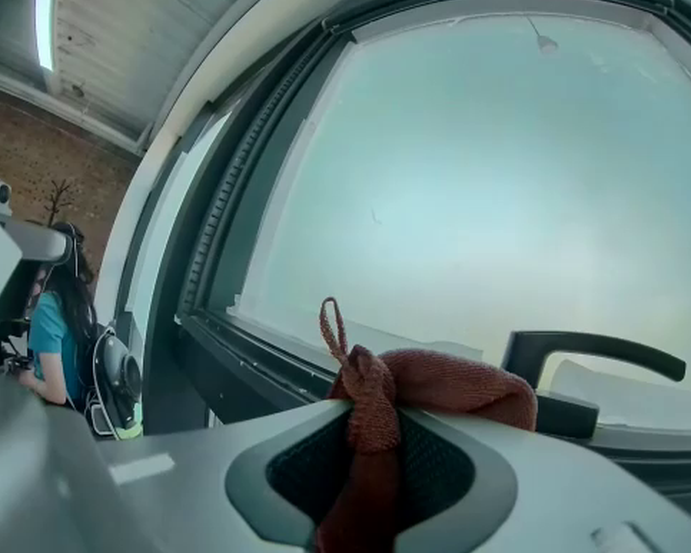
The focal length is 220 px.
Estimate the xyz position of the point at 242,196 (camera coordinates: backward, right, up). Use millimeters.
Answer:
(-338, -170, 132)

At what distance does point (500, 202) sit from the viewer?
16.5 centimetres

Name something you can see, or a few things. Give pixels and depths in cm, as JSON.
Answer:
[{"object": "dark red cloth", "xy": [414, 385], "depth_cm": 8.6}]

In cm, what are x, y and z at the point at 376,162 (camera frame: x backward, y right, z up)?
(-26.3, 3.7, 14.9)

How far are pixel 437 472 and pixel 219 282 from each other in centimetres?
35.8

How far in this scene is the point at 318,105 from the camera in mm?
409

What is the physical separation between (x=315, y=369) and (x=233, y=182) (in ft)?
1.062

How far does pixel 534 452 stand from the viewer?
3.6 cm

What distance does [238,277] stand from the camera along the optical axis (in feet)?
1.138

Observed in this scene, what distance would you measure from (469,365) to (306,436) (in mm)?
72

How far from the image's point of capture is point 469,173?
0.189 meters

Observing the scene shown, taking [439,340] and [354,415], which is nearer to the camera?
[354,415]

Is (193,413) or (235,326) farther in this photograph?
(193,413)

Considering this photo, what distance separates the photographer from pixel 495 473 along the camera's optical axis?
33 mm

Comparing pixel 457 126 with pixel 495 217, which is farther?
pixel 457 126

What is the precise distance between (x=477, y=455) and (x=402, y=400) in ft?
0.154

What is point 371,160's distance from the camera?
27.0 cm

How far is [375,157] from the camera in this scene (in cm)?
26.8
